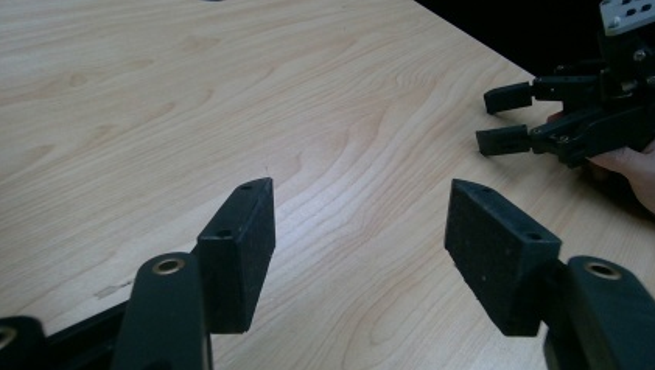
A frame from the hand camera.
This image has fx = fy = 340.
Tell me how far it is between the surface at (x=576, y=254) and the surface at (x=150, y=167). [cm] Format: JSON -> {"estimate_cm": 31.4}
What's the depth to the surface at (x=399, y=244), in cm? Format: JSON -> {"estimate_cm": 22.5}
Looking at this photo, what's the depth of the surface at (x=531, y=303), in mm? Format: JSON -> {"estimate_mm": 72}
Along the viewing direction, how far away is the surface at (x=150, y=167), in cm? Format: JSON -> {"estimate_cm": 22.3}
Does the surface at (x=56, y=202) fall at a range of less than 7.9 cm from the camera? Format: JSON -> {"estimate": false}
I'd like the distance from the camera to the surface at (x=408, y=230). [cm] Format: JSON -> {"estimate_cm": 23.4}
